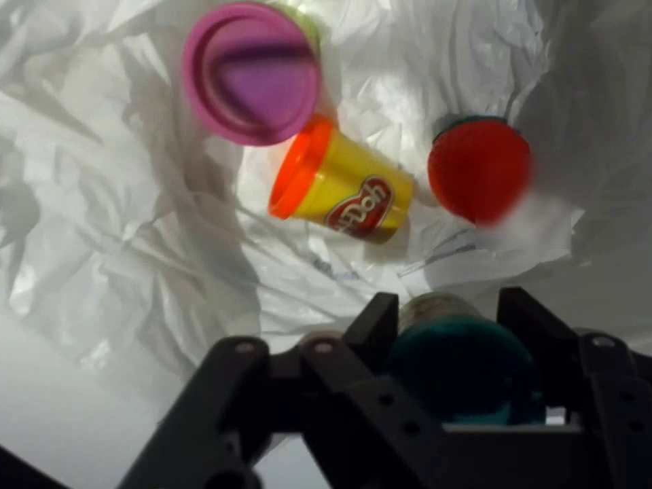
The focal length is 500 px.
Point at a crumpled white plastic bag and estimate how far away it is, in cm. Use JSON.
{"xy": [137, 285], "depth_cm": 19.7}
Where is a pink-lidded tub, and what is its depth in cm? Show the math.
Pixel: (252, 75)
Endpoints: (193, 107), (309, 40)
Size in the image = sqrt((309 - 193)^2 + (107 - 40)^2) = 134 px
Real size ≈ 5.0 cm
Distance from the camera = focal length * real size / size in the image = 500 * 5.0 / 134 = 18.7 cm
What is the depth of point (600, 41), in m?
0.212
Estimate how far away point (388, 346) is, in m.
0.140
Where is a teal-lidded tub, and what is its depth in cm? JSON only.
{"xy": [462, 367], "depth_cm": 13.6}
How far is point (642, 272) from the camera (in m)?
0.269
